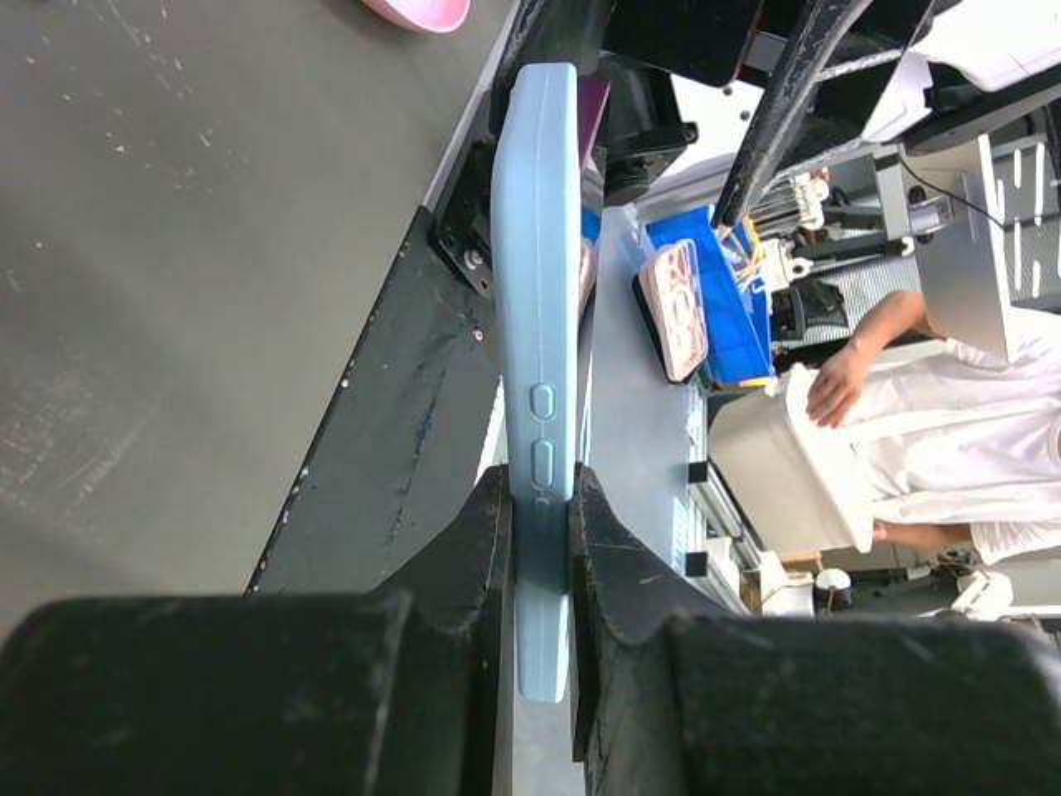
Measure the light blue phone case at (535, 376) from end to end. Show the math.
True span: about 12.4 cm
Edge pixels: (535, 65), (535, 698)
Span in pixels = 698 - 65 = 633 px
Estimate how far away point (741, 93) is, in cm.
41.6
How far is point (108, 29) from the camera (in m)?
0.253
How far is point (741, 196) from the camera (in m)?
0.132
